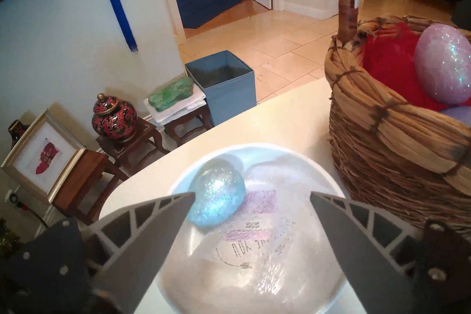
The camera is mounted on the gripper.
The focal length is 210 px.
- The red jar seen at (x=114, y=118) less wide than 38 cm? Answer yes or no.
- Yes
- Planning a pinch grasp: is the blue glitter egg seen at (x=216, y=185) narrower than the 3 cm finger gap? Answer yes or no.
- No
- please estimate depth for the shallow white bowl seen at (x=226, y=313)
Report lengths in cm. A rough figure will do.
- The camera is 12 cm from the shallow white bowl seen at (x=226, y=313).
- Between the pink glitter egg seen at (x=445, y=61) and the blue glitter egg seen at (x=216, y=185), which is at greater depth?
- The blue glitter egg is further.
